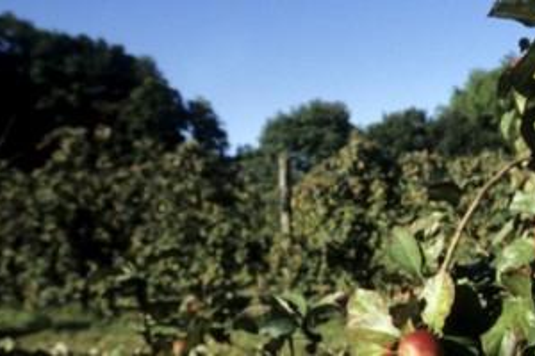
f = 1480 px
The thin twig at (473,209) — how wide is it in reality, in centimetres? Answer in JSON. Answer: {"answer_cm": 0.5}
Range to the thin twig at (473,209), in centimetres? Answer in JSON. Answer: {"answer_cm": 108.3}
